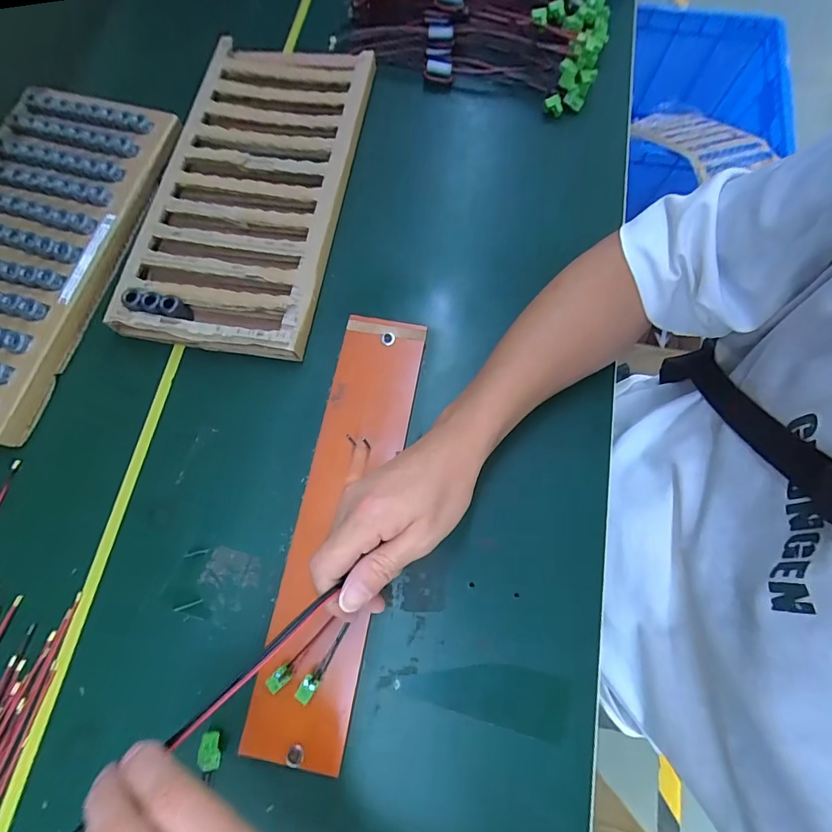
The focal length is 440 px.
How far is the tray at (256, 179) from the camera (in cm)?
43.9
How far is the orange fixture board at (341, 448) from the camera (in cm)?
35.2
